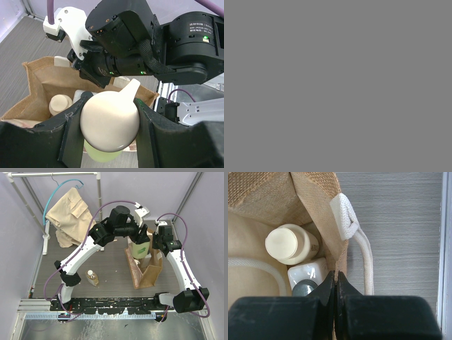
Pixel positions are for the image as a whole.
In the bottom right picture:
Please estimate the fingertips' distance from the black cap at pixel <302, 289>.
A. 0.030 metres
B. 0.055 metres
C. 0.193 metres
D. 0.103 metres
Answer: B.
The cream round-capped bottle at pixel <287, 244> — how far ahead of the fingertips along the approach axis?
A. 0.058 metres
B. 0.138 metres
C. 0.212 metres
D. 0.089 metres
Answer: A.
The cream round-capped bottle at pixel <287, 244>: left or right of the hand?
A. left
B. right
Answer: A.
